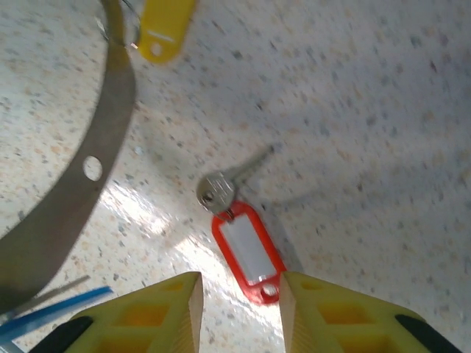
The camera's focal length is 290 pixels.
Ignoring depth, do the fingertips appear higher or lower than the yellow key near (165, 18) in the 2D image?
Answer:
The fingertips are lower in the 2D image.
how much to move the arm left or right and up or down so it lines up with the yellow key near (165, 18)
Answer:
Move 3.4 cm to the left and 8.0 cm up.
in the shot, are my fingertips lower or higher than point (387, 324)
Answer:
The fingertips are higher in the shot.
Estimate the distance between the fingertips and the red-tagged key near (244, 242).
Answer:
Something like 3.5 cm.
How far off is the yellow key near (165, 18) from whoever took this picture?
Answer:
The camera is 12.8 cm from the yellow key near (165, 18).
